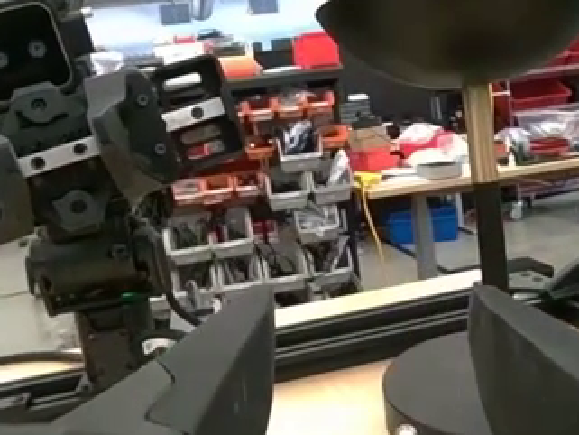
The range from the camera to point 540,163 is 2258mm.
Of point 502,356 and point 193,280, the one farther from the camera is point 193,280.
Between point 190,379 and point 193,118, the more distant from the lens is point 193,118.
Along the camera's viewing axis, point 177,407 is 63mm out.
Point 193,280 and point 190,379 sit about 2040mm from each other.
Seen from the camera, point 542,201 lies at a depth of 4458mm.
